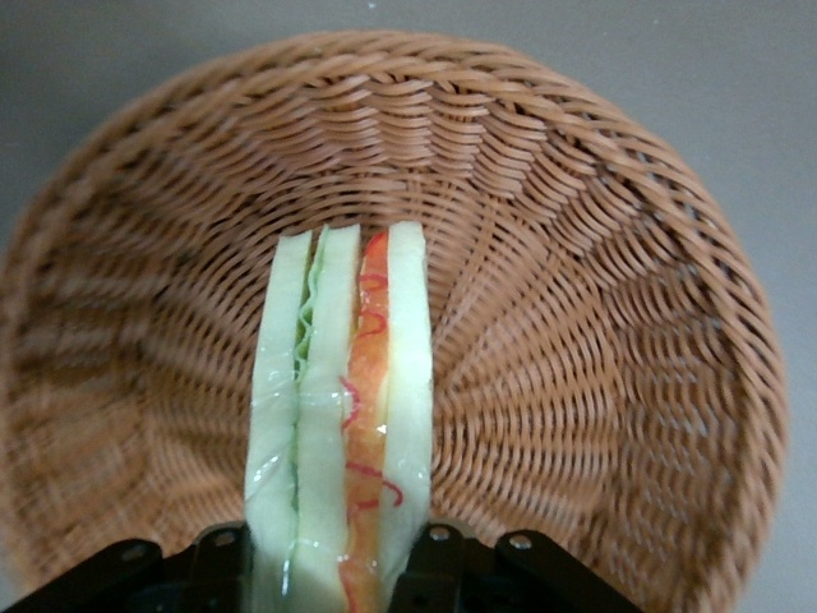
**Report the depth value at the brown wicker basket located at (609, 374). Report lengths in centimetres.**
21.3 cm

